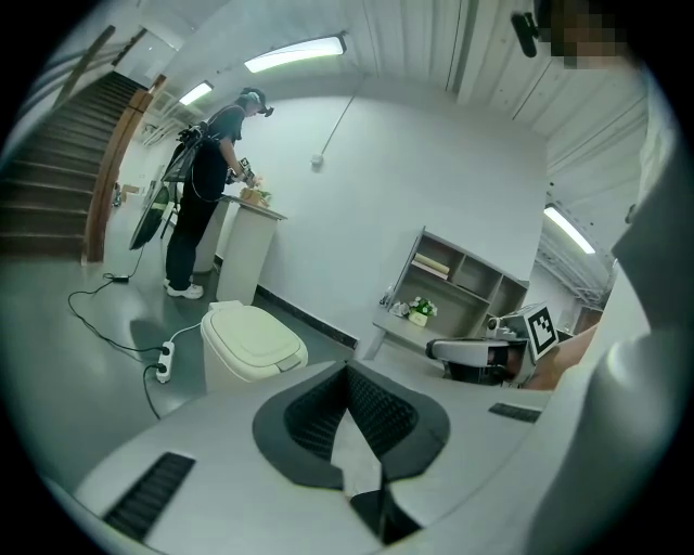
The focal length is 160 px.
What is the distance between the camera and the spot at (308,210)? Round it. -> Approximately 137 cm.
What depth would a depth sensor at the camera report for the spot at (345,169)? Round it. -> Approximately 127 cm.
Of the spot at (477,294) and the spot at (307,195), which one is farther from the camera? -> The spot at (307,195).
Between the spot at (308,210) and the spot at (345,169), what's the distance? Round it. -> Approximately 49 cm.
